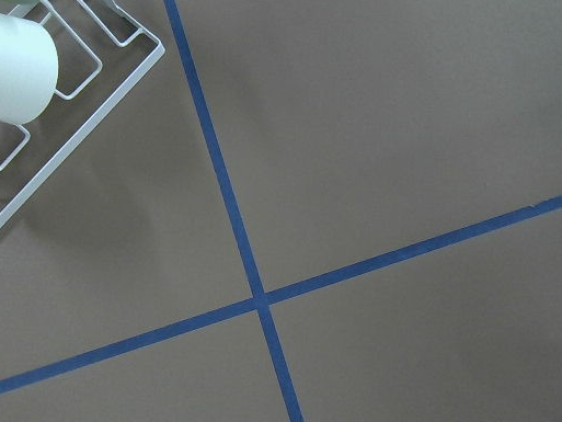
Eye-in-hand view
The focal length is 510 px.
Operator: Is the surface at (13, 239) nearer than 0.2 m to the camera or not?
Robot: no
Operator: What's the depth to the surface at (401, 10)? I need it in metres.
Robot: About 0.453 m.
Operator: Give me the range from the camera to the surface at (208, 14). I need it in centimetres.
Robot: Approximately 46.4 cm.
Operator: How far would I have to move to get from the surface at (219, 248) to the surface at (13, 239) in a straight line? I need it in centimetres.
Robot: Somewhere around 17.5 cm.
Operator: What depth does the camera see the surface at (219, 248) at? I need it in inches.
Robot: Roughly 16.6 in from the viewpoint.
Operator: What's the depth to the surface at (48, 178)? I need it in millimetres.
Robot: 443 mm.
